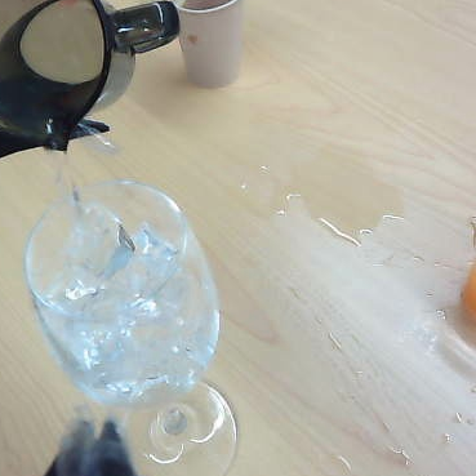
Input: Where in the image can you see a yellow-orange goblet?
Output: Not in view.
